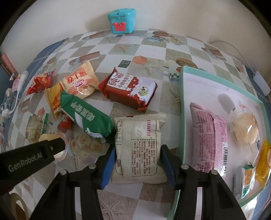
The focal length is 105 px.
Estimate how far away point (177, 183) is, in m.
0.062
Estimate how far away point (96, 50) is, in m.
0.218
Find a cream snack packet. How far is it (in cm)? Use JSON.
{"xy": [139, 149], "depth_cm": 10.8}
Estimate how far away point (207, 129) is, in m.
0.095
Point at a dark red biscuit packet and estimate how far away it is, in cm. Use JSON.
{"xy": [130, 91], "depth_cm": 12.9}
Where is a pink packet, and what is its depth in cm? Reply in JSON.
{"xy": [210, 137], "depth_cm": 9.0}
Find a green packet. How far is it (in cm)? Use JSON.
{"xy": [84, 116], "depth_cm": 10.0}
